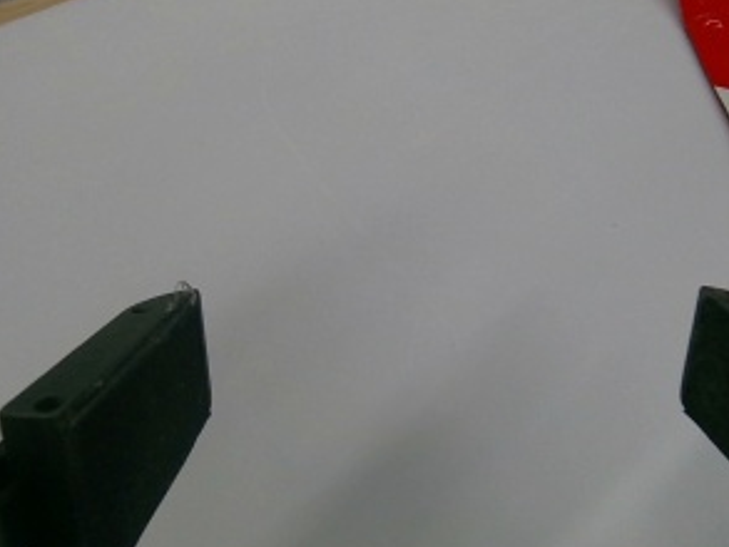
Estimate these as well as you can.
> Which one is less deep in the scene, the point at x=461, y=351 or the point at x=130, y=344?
the point at x=130, y=344
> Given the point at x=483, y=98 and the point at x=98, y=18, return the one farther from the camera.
the point at x=98, y=18
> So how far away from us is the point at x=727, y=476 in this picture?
roughly 135mm
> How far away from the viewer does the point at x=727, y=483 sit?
roughly 134mm
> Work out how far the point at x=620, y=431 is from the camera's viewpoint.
roughly 145mm
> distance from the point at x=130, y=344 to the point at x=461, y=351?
roughly 111mm
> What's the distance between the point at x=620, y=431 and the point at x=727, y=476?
roughly 27mm
